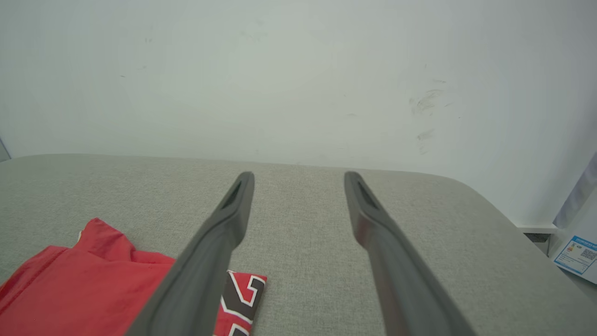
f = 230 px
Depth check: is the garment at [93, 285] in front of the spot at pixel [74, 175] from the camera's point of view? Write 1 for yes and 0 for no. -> 1
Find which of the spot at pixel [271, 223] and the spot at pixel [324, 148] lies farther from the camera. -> spot at pixel [324, 148]
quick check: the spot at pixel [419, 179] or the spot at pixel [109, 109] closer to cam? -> spot at pixel [419, 179]
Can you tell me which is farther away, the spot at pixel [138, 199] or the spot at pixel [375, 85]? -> spot at pixel [375, 85]
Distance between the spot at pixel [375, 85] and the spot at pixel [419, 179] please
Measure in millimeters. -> 273
